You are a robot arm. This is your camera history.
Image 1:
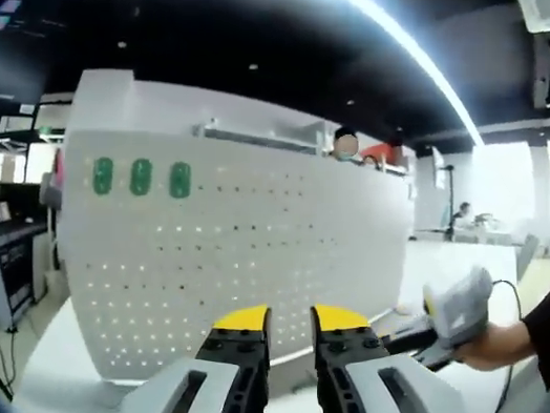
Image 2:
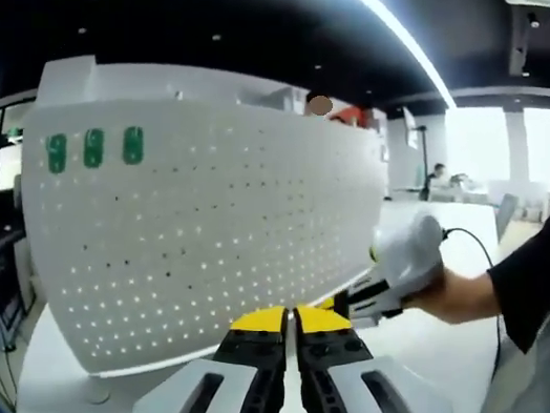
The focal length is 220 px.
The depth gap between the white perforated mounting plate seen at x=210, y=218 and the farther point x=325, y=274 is 15.6 cm.
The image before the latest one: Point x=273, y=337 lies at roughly 33.1 cm from the camera.
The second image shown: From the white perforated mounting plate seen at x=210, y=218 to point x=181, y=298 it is 12.0 cm.
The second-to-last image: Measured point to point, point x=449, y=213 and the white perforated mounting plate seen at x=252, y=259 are 227.6 cm apart.
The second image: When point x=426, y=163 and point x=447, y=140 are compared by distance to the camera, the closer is point x=426, y=163.
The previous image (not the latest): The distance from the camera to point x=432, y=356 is 14.7 cm.
